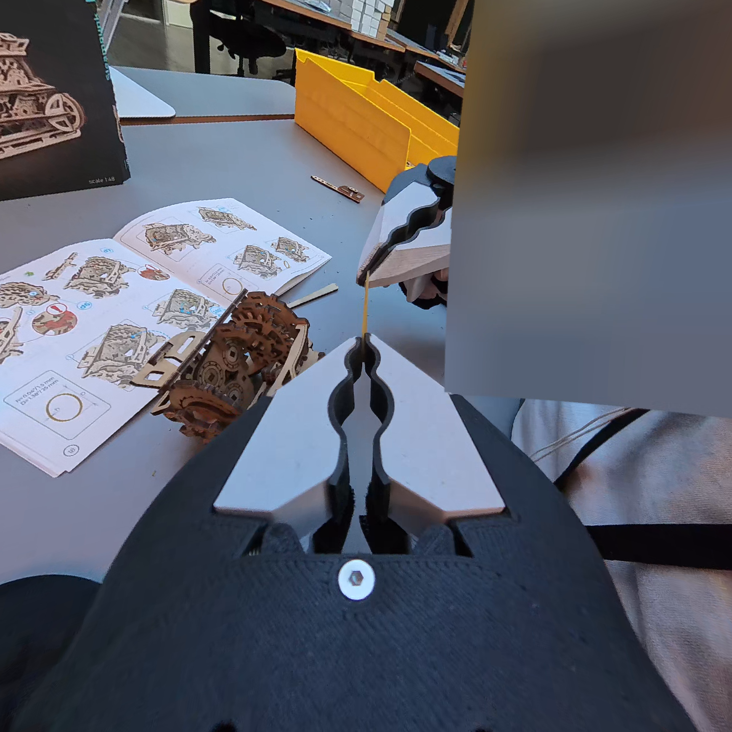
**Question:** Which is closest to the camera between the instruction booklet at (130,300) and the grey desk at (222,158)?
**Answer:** The instruction booklet

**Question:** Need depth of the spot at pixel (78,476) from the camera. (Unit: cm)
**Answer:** Around 16.3 cm

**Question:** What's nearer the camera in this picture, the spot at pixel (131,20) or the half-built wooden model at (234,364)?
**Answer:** The half-built wooden model at (234,364)

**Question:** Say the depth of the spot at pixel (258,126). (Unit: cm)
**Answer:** Around 53.1 cm

